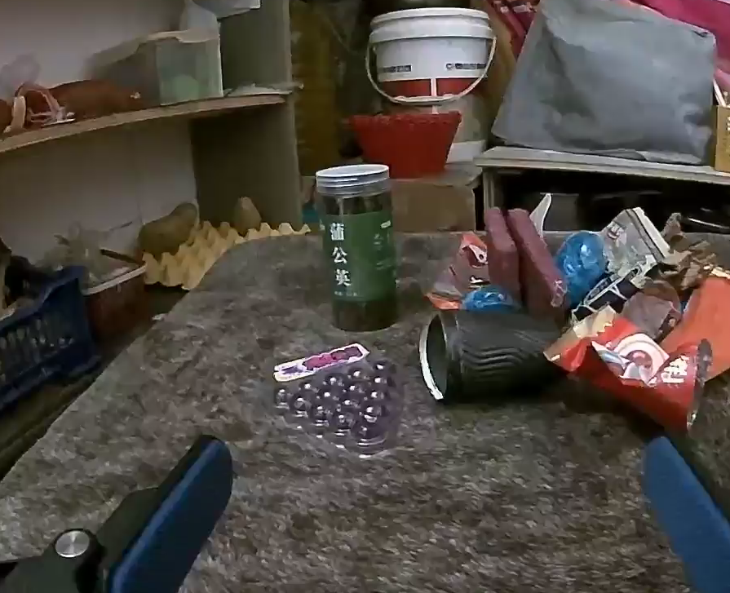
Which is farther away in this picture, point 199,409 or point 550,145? point 550,145
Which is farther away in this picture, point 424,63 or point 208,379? point 424,63
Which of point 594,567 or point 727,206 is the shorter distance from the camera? point 594,567
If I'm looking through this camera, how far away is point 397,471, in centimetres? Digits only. 25.0
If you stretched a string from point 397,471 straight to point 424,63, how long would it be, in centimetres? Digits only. 101.6
